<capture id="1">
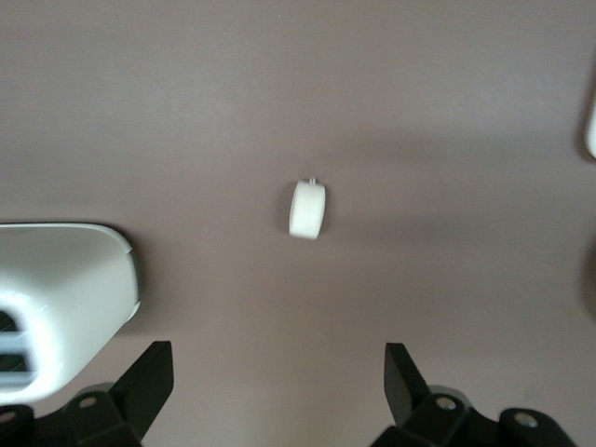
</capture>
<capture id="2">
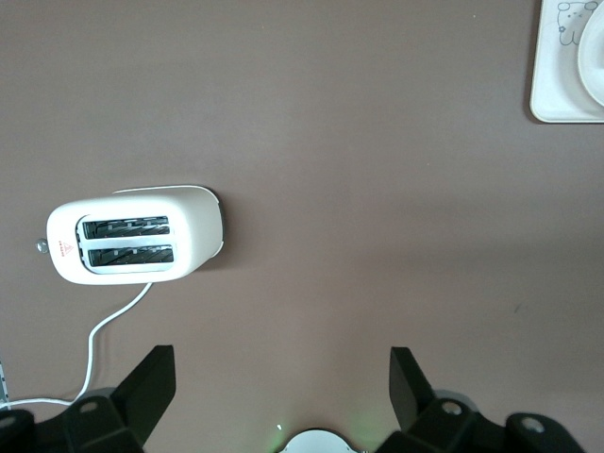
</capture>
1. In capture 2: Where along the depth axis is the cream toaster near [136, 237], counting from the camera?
approx. 0.54 meters
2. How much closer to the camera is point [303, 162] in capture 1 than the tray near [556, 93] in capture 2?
0.17 meters
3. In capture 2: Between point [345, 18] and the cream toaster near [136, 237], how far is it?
approx. 0.48 meters
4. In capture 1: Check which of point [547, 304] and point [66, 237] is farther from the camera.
point [547, 304]
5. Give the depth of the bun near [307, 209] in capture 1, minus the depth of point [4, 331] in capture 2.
-0.33 meters
